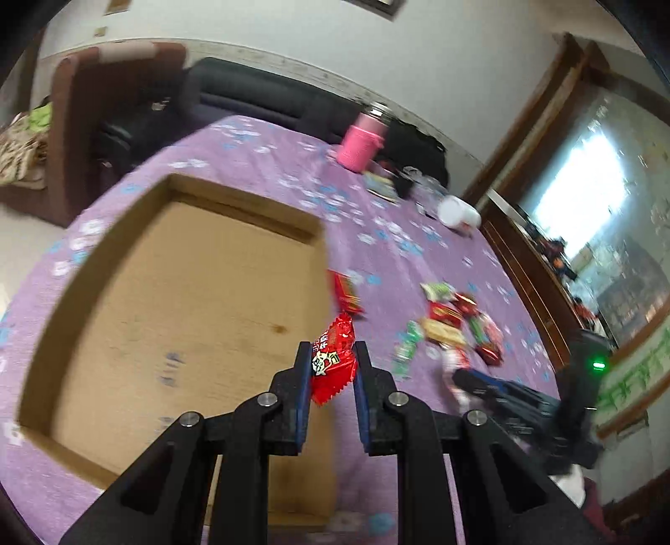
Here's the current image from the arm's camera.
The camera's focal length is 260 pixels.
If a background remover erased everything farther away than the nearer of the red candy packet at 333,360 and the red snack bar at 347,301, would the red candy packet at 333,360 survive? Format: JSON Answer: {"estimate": "yes"}
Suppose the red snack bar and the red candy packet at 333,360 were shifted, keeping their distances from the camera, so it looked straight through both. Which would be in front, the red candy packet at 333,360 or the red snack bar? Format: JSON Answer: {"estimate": "the red candy packet"}
